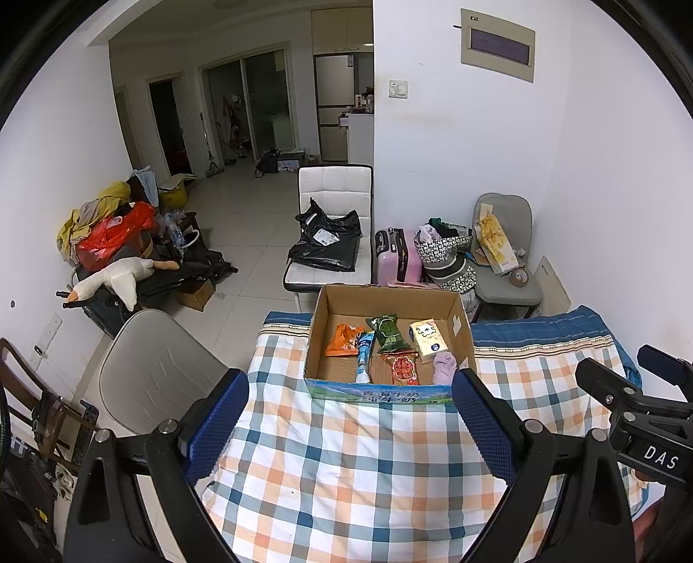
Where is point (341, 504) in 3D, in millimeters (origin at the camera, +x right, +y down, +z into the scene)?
(-15, 378, 369)

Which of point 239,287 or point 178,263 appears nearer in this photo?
point 178,263

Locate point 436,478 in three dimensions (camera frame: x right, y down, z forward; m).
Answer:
(0.167, 0.354, 0.401)

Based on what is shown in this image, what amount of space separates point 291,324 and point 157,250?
5.573ft

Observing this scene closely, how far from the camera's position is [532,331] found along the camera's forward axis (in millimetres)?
627

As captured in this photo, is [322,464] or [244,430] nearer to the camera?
[322,464]

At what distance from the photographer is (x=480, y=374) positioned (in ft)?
1.833

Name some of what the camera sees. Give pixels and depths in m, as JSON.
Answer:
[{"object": "checked cloth", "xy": [347, 455], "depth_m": 0.446}]

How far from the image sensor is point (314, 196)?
134.1 cm

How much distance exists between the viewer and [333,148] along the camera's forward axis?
138.45 inches

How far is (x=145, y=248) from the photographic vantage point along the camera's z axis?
1399mm

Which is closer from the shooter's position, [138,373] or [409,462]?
[409,462]

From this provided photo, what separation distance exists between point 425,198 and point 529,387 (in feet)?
3.588

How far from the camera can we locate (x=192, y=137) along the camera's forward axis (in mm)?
3267

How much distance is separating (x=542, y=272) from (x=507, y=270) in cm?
23.4

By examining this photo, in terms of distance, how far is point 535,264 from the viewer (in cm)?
125.1

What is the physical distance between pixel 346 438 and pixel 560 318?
726 mm

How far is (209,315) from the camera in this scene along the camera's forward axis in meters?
1.666
